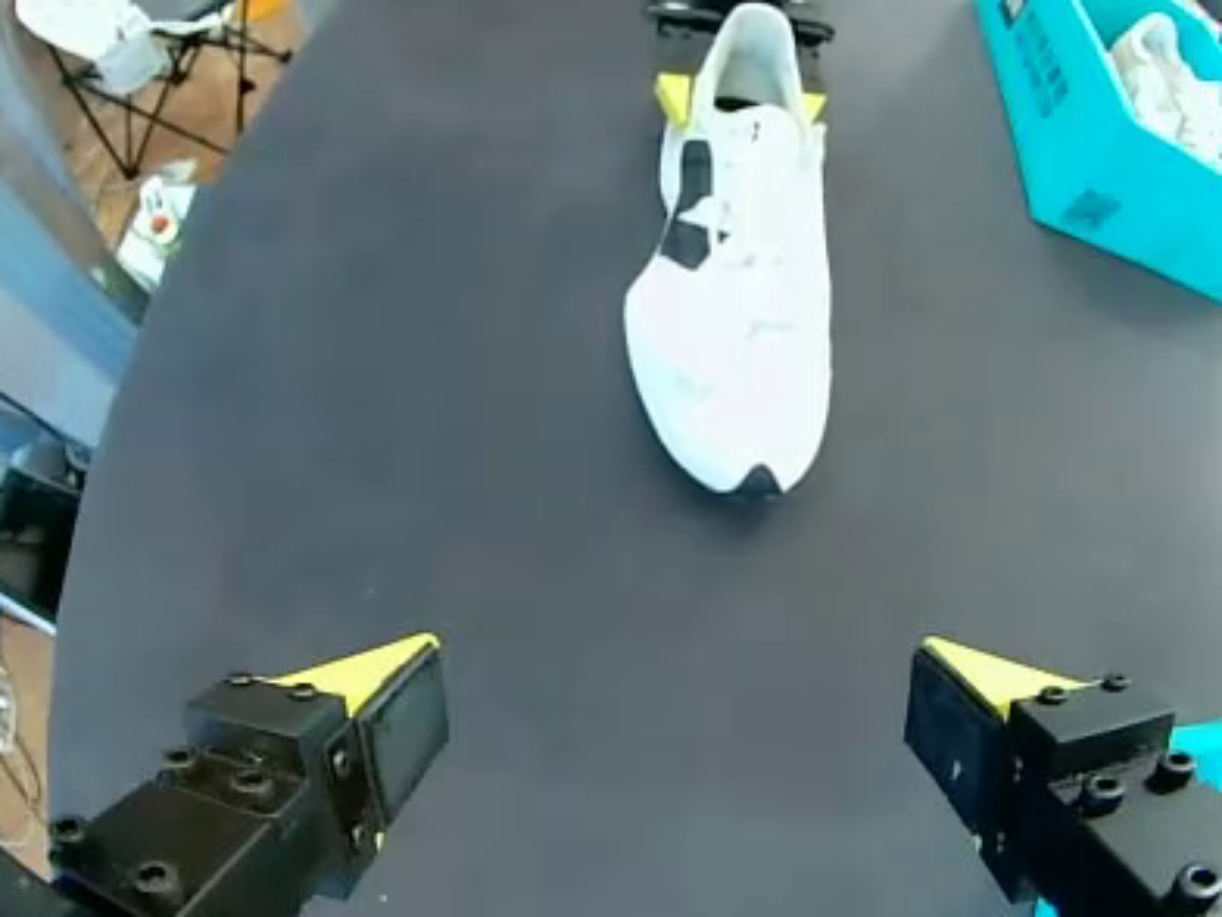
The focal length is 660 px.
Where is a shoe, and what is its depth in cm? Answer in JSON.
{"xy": [731, 307], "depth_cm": 32.2}
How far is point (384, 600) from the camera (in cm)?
31.0
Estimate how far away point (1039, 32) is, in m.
0.470
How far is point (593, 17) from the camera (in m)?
0.489
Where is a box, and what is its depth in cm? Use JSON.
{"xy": [1117, 188], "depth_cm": 42.0}
